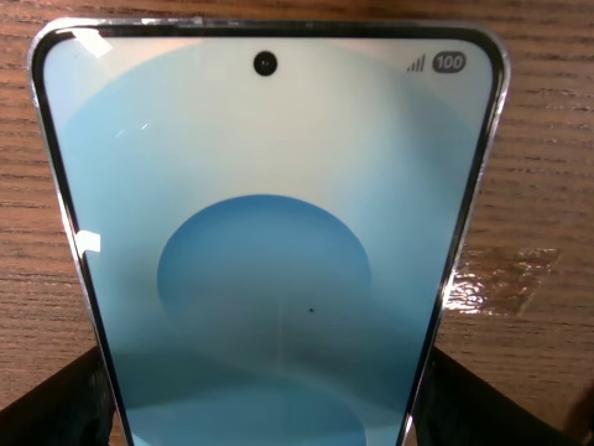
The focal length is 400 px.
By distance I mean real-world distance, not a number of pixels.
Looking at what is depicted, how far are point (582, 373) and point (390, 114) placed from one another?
9.3cm

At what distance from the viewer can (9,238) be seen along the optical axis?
0.259ft

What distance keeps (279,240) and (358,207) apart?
0.015 metres

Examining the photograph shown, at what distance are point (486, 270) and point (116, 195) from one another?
7.8cm

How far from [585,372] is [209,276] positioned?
0.101 meters

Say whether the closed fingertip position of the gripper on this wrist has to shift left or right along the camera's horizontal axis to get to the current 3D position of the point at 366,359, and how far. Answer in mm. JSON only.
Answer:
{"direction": "right", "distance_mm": 23}

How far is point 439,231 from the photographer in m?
0.074

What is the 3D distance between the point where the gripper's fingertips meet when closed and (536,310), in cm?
6.5

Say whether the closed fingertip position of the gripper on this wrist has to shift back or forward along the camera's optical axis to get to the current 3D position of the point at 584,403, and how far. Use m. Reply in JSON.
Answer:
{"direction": "forward", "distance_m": 0.019}

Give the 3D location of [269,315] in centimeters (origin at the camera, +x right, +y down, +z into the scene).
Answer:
(-0.6, 1.8, 7.8)

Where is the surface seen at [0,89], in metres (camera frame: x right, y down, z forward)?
(-0.052, -0.023, 0.066)

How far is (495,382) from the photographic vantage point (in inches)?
4.25

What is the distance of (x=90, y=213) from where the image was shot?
0.067 meters

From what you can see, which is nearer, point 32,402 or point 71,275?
point 32,402

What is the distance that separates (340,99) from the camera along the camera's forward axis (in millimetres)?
61

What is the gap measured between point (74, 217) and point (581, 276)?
106 mm

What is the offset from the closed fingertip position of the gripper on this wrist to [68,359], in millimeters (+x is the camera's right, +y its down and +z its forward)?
(-49, 0, 0)

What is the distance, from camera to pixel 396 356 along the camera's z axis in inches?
3.37

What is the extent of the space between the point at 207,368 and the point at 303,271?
0.102 feet

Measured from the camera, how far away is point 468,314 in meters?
0.096

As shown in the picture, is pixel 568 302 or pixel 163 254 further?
pixel 568 302

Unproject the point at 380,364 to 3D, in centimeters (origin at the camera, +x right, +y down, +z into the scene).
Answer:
(1.7, 3.0, 8.6)

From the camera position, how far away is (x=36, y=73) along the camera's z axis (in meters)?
0.059

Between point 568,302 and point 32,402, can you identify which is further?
point 568,302

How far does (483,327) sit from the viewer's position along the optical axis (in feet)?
0.323
